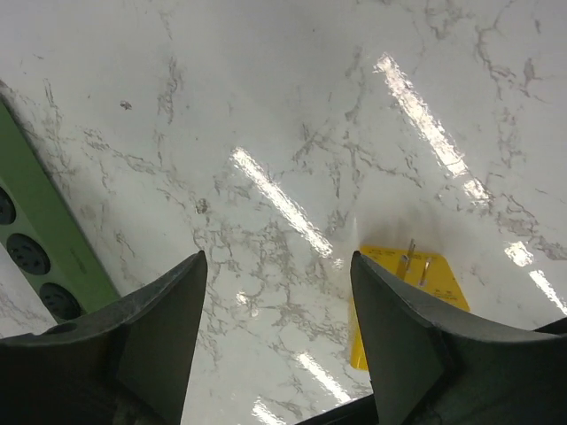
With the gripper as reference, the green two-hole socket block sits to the left.
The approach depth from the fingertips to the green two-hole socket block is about 0.066 m.
